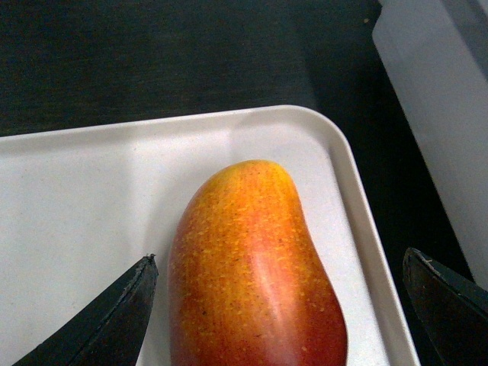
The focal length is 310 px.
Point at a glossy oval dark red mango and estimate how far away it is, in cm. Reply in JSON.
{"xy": [255, 282], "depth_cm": 9.9}
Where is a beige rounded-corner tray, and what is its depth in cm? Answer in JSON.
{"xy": [76, 220], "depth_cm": 16.5}
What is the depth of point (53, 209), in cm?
16.7
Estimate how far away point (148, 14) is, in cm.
23.0
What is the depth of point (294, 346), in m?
0.09
